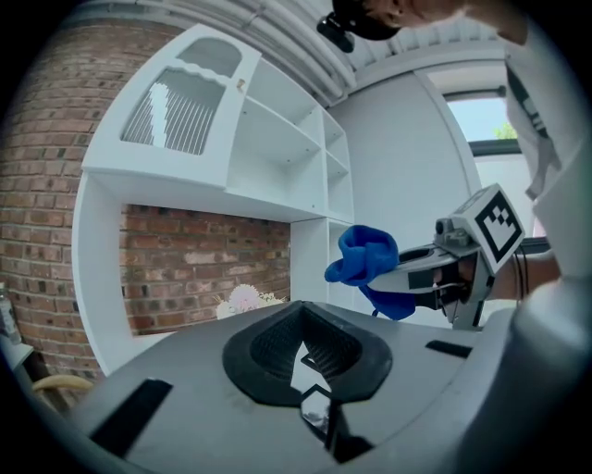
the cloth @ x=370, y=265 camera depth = 0.12 m
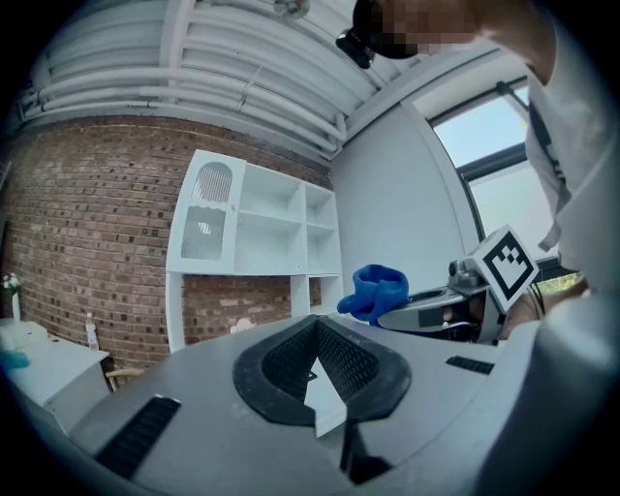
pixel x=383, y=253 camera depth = 1.10 m
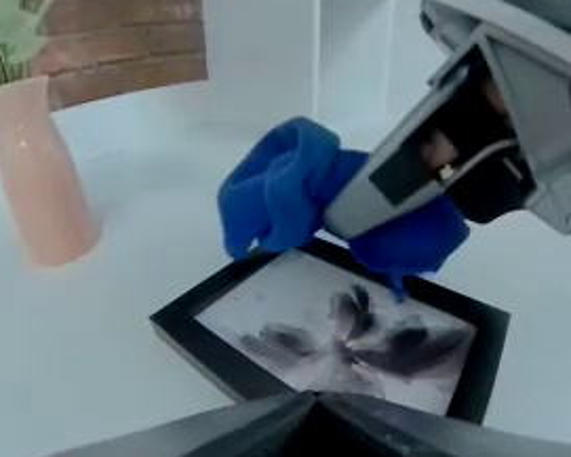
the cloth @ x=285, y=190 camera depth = 0.15 m
